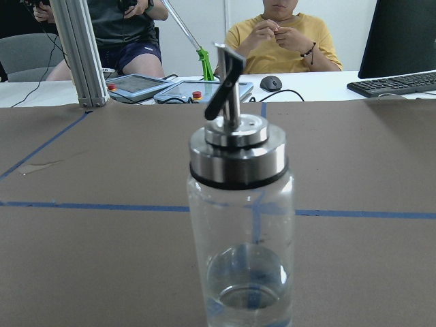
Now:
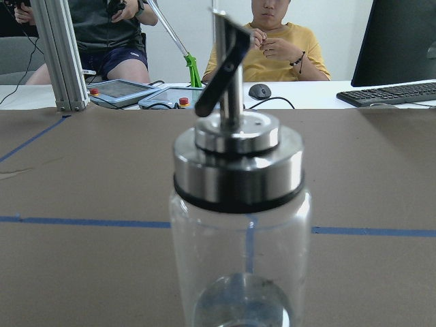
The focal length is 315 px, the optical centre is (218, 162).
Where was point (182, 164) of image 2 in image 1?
[195, 155]
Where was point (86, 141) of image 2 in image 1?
[108, 135]
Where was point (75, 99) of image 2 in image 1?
[96, 95]
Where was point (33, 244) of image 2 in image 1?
[69, 226]
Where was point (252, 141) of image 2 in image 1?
[247, 137]
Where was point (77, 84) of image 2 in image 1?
[97, 83]
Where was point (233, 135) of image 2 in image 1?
[233, 133]
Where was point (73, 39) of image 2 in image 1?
[93, 42]
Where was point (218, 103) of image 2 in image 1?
[221, 110]
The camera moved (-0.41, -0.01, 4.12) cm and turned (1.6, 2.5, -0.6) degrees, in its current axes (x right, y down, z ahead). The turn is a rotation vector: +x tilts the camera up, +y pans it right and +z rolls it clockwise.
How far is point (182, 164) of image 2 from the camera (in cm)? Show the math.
Same point in image 1: (195, 155)
Lens distortion: small
Corrected for the turn = (195, 155) rotated by (-1.6, -2.5, 0.6) degrees = (181, 163)
Parallax in x = 181 - 182 = -1 px, too small to triangulate
Depth by eye ≈ 11.0 cm
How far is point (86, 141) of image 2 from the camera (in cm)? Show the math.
Same point in image 1: (108, 135)
Lens distortion: small
Corrected for the turn = (108, 135) rotated by (-1.6, -2.5, 0.6) degrees = (93, 142)
Parallax in x = 93 - 86 = 7 px, too small to triangulate
Depth by eye ≈ 55.3 cm
